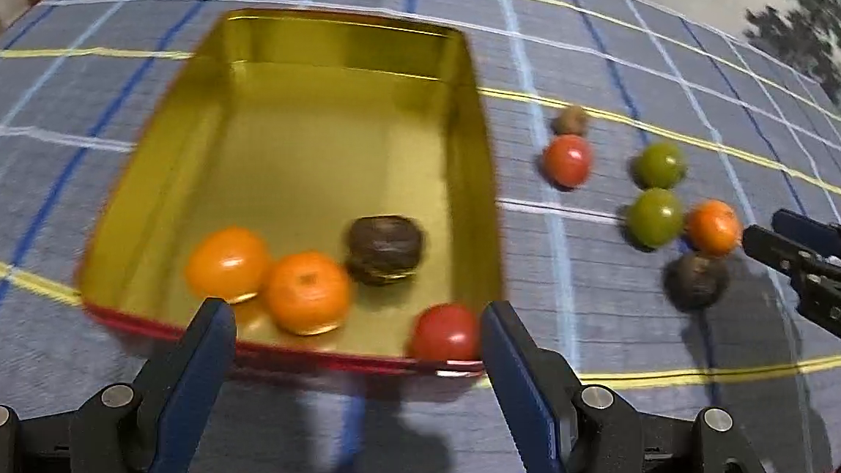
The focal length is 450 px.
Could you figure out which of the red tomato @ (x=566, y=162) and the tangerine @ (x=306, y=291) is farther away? The farther one is the red tomato.
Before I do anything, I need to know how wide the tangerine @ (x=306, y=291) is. 38 millimeters
